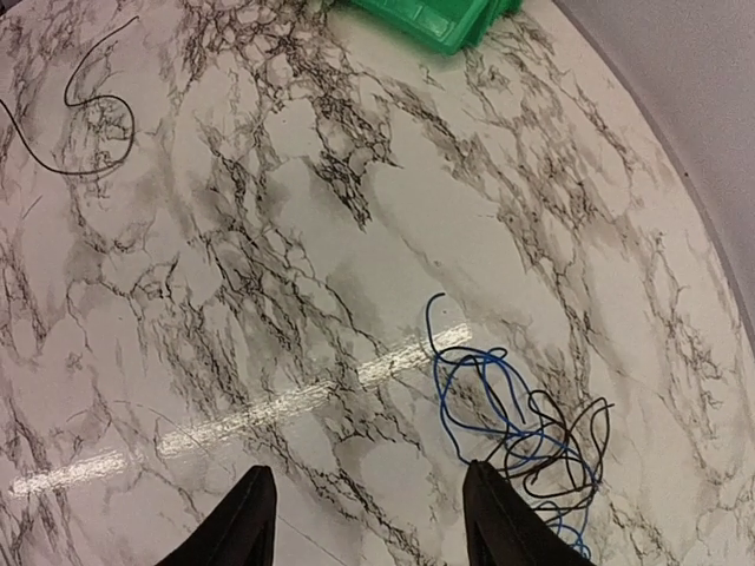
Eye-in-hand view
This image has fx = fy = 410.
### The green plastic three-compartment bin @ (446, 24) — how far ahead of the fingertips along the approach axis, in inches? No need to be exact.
roughly 11 inches

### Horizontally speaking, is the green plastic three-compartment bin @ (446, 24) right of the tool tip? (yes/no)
yes

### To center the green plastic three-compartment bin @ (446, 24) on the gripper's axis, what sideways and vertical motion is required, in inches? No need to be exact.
3 inches to the right, then 6 inches up

